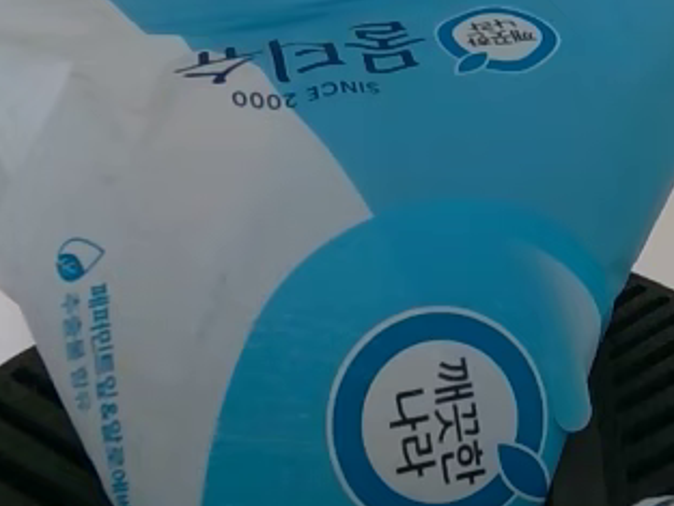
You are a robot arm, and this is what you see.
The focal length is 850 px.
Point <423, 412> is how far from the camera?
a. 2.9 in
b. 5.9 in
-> a
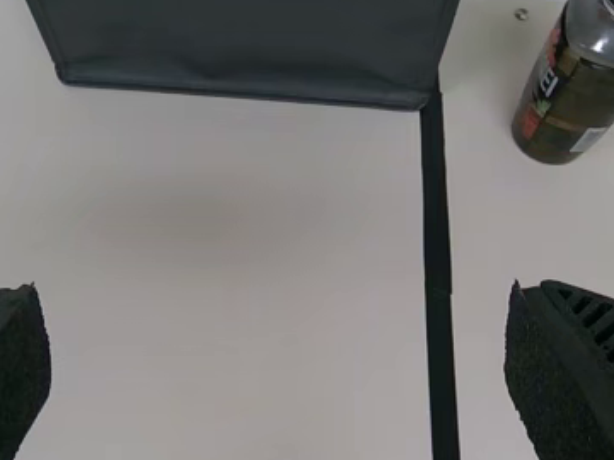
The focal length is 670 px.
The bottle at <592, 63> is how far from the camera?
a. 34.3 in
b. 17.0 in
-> b
